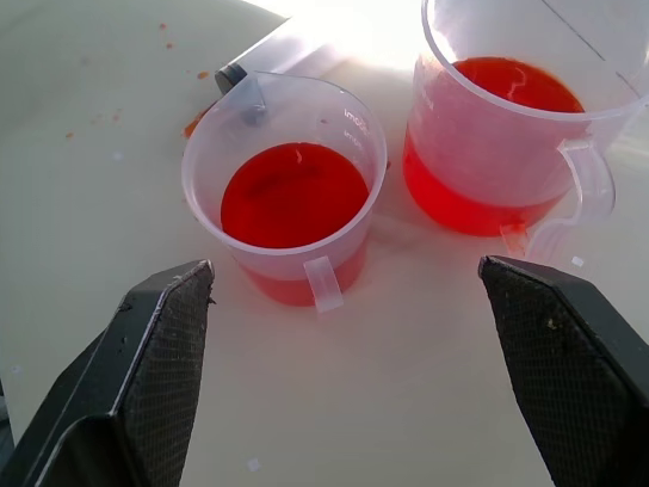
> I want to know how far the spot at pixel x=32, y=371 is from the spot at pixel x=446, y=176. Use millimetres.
about 225 millimetres
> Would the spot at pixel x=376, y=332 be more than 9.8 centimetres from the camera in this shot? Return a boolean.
true
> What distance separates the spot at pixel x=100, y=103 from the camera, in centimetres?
about 29.0 centimetres
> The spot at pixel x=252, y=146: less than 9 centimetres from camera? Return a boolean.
false
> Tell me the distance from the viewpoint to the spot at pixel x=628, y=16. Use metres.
about 0.189 metres
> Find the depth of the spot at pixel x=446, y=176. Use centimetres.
about 21.6 centimetres
